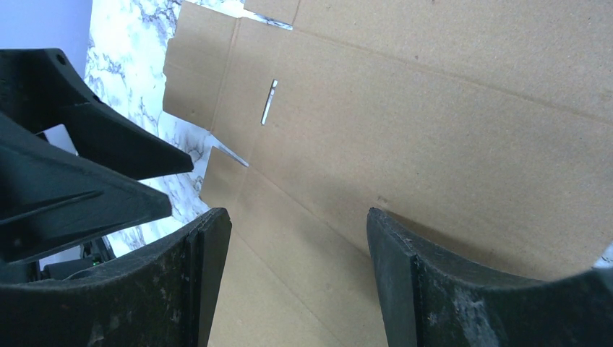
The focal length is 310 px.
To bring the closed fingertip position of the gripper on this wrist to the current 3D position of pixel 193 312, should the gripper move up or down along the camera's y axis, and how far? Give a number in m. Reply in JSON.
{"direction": "down", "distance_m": 0.026}

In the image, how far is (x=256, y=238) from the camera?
21.3 cm

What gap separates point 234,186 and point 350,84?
0.380 ft

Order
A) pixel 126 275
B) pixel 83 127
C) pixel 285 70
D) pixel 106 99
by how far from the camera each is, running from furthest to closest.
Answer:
pixel 106 99, pixel 83 127, pixel 285 70, pixel 126 275

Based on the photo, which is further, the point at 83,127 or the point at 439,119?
the point at 83,127

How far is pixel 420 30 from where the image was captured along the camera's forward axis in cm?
13.7

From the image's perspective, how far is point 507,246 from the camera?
0.12 metres

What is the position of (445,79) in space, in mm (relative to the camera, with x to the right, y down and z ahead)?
(57, -40, 130)

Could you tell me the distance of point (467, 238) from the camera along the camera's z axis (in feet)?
0.41

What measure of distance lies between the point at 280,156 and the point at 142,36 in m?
0.27

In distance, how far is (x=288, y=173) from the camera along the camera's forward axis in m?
0.19

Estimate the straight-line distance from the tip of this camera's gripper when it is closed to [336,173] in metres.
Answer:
0.03

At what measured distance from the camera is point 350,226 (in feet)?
0.53

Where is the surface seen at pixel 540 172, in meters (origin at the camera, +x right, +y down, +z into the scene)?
(0.081, -0.001, 0.109)

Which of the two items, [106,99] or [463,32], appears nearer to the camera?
[463,32]

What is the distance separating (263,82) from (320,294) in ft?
0.45

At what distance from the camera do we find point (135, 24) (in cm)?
35.7

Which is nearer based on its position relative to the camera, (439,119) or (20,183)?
(439,119)

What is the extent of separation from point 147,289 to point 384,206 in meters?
0.11

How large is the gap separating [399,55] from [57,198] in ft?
0.61

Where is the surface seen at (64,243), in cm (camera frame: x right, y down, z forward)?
(-12.9, 3.6, 16.4)

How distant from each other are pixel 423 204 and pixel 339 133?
0.06 meters

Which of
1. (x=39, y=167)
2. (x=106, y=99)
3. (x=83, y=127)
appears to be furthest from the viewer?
(x=106, y=99)

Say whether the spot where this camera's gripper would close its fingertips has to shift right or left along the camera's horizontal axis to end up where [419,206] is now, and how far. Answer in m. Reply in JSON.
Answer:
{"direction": "right", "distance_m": 0.054}

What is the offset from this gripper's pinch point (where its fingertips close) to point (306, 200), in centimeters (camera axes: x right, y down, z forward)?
(0.4, -0.4, 3.4)

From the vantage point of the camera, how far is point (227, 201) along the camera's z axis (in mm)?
236

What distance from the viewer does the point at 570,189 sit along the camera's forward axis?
4.07 inches
